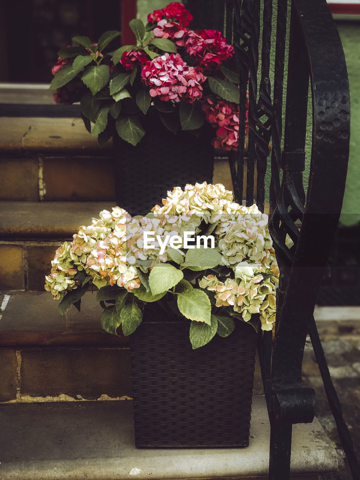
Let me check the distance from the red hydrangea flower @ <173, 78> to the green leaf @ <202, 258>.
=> 2 ft
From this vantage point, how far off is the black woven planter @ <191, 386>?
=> 5 ft
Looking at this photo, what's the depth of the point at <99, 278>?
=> 5 ft
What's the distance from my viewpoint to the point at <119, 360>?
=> 6 ft
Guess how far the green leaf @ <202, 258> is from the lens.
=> 5 ft
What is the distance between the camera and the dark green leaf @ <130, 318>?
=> 5 ft
